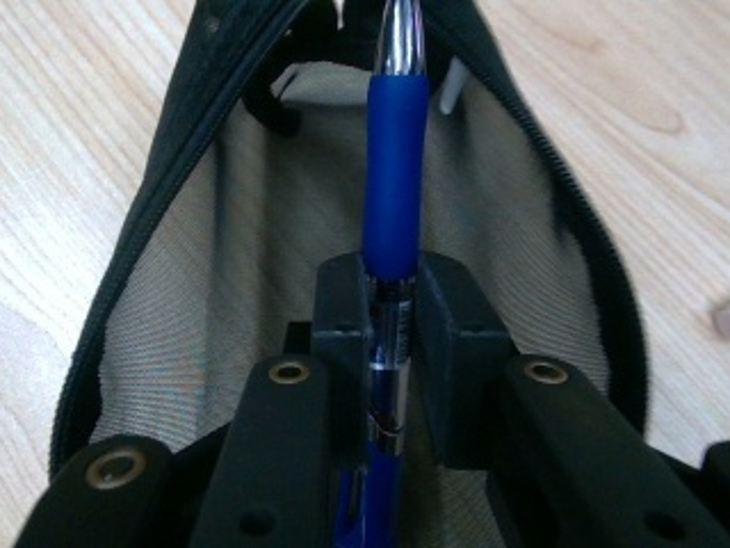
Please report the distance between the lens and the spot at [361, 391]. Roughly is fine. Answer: 3 inches
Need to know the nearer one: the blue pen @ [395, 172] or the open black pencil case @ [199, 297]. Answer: The blue pen
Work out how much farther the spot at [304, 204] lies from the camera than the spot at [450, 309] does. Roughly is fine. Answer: 3 inches
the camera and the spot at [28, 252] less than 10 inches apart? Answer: Yep
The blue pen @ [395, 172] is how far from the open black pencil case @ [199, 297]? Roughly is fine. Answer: 3 inches
